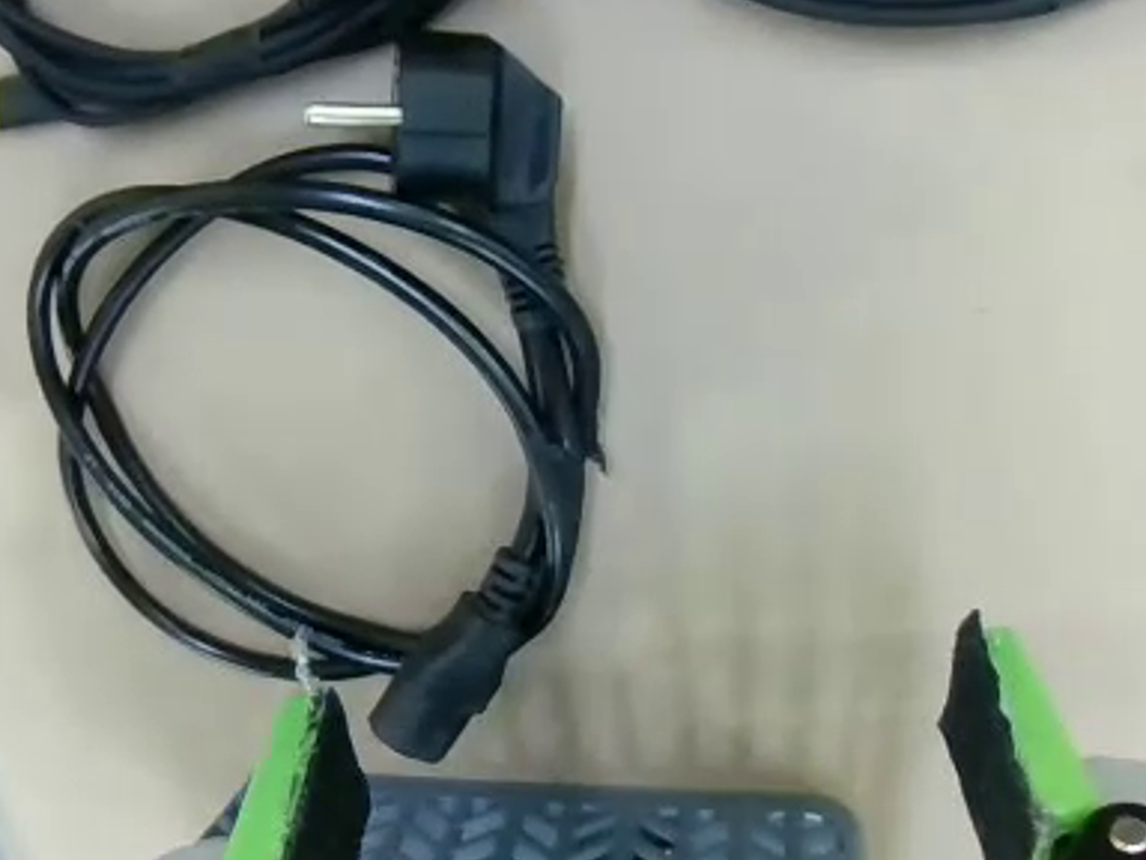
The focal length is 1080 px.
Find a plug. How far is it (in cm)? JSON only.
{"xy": [470, 117], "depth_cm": 21.2}
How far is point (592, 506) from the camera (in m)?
0.27
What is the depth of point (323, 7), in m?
0.22
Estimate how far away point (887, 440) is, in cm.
24.7
